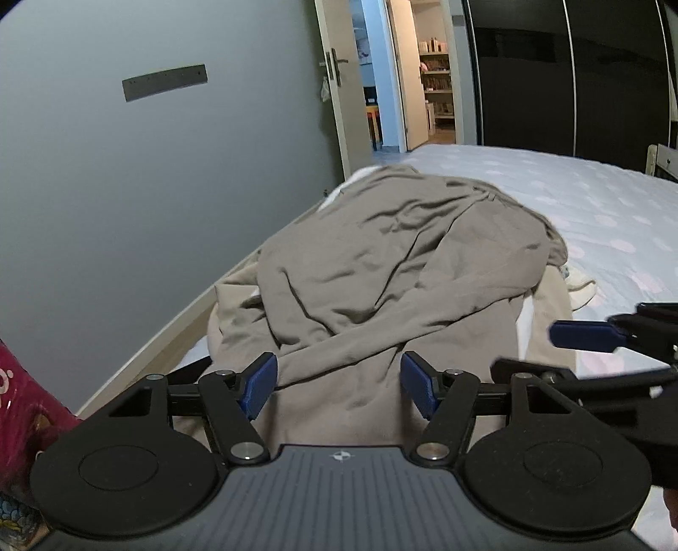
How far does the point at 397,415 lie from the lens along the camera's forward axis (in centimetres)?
15.8

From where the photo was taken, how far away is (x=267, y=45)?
1.332m

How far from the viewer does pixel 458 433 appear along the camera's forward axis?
6.7 cm

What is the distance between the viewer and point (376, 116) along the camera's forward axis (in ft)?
11.274

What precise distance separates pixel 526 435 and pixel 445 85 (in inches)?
201.36

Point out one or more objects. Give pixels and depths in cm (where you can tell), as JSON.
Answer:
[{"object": "dark wardrobe", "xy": [551, 76], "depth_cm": 153.5}, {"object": "red bag", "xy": [21, 416]}, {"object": "bed", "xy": [593, 203], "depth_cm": 69.2}, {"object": "crumpled taupe garment", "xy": [393, 271], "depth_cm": 24.3}]

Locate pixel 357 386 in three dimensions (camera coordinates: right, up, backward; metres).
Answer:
(0.009, -0.058, -0.172)

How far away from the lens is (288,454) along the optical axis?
61 millimetres

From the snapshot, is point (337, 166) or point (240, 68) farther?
point (337, 166)

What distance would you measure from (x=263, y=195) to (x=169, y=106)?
702mm

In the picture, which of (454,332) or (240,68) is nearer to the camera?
(454,332)

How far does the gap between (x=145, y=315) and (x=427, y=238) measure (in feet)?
4.049

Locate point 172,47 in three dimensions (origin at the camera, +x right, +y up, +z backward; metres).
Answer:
(-0.705, 0.989, -0.907)

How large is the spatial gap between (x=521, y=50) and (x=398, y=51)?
1.750m

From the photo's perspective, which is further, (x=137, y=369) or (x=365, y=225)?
(x=137, y=369)

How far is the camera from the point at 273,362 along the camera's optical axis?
5.25 inches

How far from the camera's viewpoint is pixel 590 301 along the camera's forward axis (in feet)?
1.269

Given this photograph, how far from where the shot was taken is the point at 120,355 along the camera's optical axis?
1.024 m
